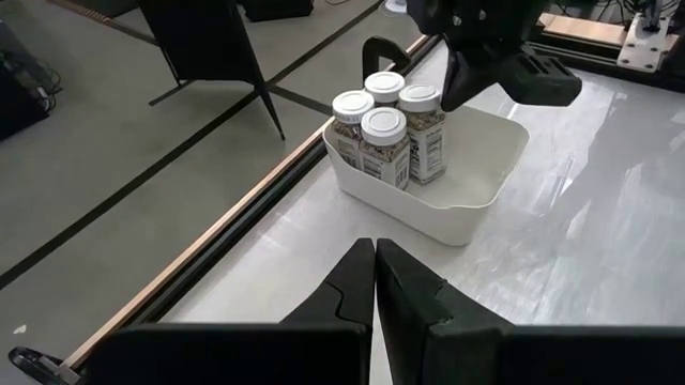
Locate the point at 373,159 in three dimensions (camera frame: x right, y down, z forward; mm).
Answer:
(29, -36, 357)

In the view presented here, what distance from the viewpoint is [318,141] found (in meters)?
0.485

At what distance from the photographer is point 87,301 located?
1334mm

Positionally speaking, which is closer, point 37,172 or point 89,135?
point 37,172

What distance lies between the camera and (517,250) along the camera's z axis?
36.0 centimetres

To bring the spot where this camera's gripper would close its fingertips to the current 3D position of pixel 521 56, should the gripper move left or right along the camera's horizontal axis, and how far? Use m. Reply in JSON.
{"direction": "right", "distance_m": 0.114}

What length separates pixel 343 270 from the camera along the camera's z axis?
8.1 centimetres

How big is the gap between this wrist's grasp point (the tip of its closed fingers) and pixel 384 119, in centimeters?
24.7

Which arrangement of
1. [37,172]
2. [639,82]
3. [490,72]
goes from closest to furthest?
1. [490,72]
2. [639,82]
3. [37,172]

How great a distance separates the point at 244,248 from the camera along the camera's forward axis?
1.291ft

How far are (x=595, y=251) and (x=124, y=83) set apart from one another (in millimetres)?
2841

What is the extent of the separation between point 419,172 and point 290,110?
1.695m

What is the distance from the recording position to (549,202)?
394mm

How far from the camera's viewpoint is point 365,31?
251.4cm

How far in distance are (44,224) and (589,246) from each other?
2.099 meters

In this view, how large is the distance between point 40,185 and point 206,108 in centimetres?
94.4

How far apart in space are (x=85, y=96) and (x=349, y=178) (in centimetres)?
271.0

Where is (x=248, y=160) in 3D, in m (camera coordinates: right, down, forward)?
(-0.483, -0.173, 1.743)

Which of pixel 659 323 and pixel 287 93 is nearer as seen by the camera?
pixel 659 323

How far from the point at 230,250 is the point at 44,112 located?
2.672 metres

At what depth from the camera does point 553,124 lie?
1.557ft

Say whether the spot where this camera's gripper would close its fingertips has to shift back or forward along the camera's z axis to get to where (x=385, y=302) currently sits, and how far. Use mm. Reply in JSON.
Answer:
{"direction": "back", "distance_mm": 24}

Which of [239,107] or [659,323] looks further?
[239,107]

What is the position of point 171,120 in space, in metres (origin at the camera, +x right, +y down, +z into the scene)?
(-1.029, -0.447, 2.048)

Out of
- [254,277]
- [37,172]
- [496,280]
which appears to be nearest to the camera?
[496,280]

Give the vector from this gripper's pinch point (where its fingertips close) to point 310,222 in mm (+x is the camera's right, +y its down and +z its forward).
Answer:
(-50, 13, 297)

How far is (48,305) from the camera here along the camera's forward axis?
133.9 centimetres
